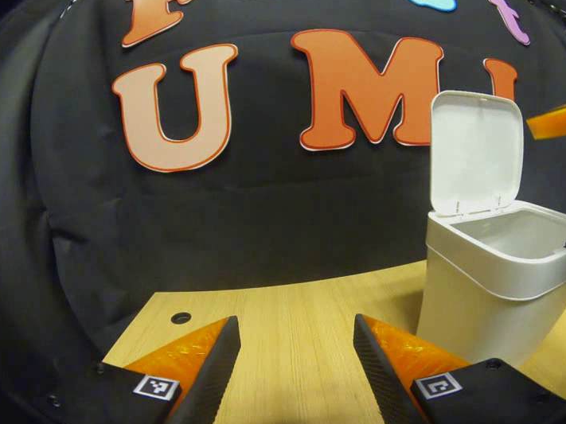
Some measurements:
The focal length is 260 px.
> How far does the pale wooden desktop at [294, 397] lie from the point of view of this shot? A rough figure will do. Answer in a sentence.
The pale wooden desktop at [294, 397] has a depth from the camera of 29 cm.
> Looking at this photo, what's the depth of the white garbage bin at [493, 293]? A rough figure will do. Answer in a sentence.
The white garbage bin at [493, 293] is at a depth of 18 cm.
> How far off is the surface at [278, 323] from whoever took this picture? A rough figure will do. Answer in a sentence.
The surface at [278, 323] has a depth from the camera of 50 cm.
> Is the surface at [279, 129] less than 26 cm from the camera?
no
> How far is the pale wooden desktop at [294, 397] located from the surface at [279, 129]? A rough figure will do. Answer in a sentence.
The actual distance between the pale wooden desktop at [294, 397] and the surface at [279, 129] is close to 56 cm.
